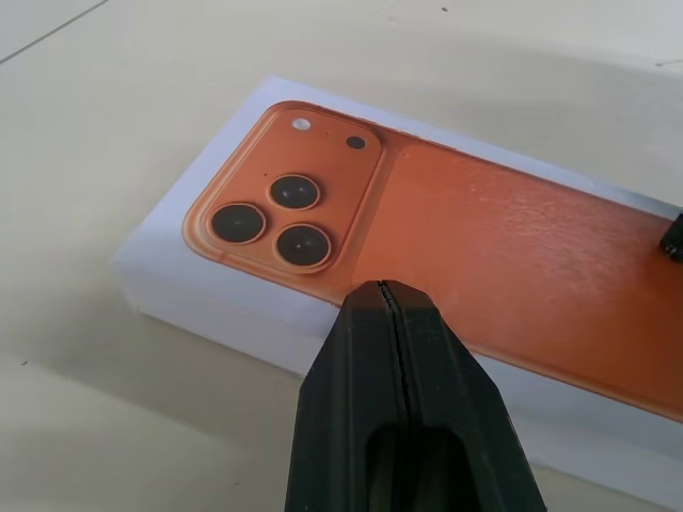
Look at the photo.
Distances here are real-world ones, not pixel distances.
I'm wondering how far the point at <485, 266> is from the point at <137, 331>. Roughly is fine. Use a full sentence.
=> Between the point at <137, 331> and the point at <485, 266>, the distance is 0.10 meters.
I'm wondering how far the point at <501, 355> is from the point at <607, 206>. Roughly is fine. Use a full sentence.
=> Between the point at <607, 206> and the point at <501, 355>, the distance is 0.07 meters.
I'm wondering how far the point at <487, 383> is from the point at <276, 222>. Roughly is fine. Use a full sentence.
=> Between the point at <276, 222> and the point at <487, 383>, the distance is 0.07 meters.
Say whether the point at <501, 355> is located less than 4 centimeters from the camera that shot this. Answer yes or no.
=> no
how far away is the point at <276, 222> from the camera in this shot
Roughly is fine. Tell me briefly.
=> The depth of the point at <276, 222> is 0.11 meters.
